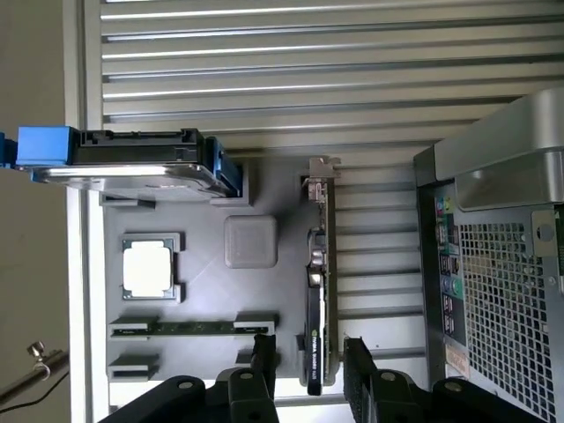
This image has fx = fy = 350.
Input: How far from the camera would you say the silver flat drive seen at [133, 180] is?
A. 10 cm
B. 20 cm
C. 42 cm
D. 88 cm
Output: B. 20 cm
Input: What's the distance to the grey plastic holder tray seen at [204, 300] from the camera position?
A. 154 cm
B. 334 cm
C. 71 cm
D. 33 cm
Output: D. 33 cm
Input: How far would I have to move to get from the grey plastic holder tray seen at [204, 300] to the surface at [129, 389] in a straight line?
A. 4 cm
B. 7 cm
C. 11 cm
Output: C. 11 cm
Input: What depth does the camera see the surface at [284, 296] at?
A. 33 cm
B. 11 cm
C. 19 cm
Output: A. 33 cm
